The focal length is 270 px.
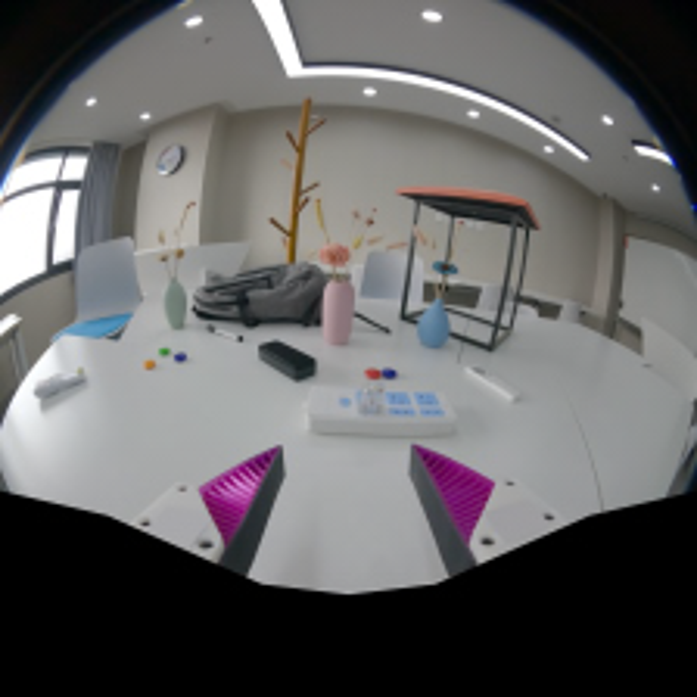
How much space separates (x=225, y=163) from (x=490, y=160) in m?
3.02

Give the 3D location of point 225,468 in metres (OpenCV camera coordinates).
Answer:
(-0.145, 0.142, 0.273)

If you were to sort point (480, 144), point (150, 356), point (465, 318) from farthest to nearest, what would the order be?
point (480, 144)
point (465, 318)
point (150, 356)

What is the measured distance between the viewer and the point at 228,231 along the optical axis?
260.1 centimetres

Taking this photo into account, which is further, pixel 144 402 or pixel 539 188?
pixel 539 188

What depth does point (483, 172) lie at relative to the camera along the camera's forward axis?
7.655 ft

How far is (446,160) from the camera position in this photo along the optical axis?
7.579ft

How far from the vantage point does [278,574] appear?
0.16m

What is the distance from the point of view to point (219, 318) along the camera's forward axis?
2.566 feet

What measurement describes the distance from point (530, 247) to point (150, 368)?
369.2 centimetres

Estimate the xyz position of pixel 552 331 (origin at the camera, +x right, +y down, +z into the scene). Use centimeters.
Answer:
(103.5, -8.2, 109.6)

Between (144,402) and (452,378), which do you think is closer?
(144,402)

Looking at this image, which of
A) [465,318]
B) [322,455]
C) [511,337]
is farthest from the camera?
[465,318]

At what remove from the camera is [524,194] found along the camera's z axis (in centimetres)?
238.9

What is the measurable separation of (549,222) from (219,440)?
3932mm

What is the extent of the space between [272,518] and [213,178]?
3.11 metres

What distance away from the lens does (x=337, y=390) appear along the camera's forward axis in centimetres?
41.3

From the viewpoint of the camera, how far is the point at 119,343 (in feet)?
1.80

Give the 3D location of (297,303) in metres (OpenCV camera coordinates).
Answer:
(-0.149, -0.127, 0.767)

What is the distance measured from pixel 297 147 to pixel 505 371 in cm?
132.5

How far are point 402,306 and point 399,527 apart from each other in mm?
780

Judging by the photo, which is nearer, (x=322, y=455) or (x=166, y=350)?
(x=322, y=455)

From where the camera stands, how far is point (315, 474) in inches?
11.33
